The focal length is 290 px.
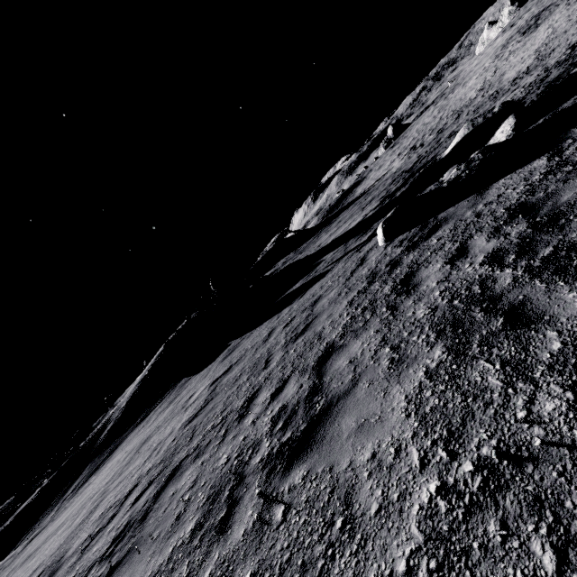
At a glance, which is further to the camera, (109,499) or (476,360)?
(109,499)

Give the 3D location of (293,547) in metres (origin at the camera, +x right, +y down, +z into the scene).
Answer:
(0.05, 2.37, 2.63)

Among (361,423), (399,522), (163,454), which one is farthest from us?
(163,454)

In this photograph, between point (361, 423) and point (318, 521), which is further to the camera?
point (361, 423)

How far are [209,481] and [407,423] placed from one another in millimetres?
3611

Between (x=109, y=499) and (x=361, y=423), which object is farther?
(x=109, y=499)

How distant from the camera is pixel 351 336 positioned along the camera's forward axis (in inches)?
212

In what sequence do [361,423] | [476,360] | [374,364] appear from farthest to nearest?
1. [374,364]
2. [361,423]
3. [476,360]

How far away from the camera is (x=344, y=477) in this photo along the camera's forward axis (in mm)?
2863

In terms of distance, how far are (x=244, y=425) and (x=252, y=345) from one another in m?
5.25

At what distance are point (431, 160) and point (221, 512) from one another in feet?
75.1

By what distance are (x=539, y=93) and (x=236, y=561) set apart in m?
19.1

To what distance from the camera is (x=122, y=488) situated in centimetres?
805

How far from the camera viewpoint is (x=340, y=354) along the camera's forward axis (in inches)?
200

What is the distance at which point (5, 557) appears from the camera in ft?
48.8

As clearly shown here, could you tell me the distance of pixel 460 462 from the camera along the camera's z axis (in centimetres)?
221

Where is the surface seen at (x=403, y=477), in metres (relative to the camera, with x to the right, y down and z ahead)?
(0.97, 1.59, 2.43)

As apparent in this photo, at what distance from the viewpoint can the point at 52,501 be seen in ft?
53.9

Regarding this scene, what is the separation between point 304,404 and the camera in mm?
4590

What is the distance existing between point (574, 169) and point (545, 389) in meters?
4.53

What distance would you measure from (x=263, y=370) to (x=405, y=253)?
4641 mm

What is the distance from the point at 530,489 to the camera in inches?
70.2

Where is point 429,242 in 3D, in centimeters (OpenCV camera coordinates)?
(324, -107, 662)
